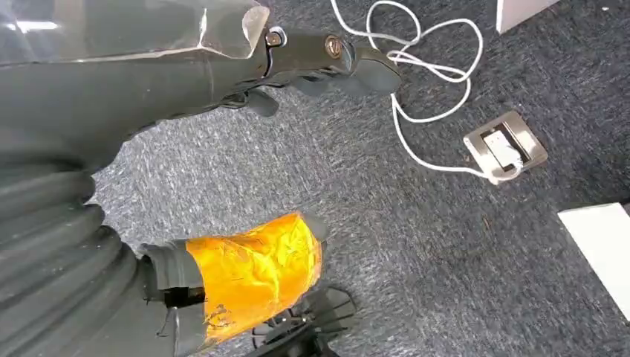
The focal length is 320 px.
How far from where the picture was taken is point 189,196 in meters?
0.764

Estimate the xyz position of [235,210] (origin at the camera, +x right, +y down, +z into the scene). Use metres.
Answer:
(-0.196, 0.070, 0.731)

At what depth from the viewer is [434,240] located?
2.039 ft

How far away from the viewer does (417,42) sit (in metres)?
0.678

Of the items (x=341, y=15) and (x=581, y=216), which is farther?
(x=341, y=15)

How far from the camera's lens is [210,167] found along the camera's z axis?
760mm

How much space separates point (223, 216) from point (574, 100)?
0.757 metres

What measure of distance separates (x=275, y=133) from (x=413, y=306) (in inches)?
18.33

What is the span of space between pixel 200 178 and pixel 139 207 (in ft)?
0.602

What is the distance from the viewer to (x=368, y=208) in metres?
0.660

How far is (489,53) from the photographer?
64.3 centimetres

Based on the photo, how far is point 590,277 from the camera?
0.553 meters

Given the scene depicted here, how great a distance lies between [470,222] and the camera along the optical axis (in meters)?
0.610

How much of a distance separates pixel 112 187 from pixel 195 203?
24.9 centimetres

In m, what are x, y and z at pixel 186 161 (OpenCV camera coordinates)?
(-0.329, -0.045, 0.778)

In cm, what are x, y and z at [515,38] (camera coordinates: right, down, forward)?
(39.3, -28.6, 63.5)

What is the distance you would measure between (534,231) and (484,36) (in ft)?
1.314

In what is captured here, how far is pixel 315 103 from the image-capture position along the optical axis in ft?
2.355

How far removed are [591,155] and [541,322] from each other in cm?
31.8
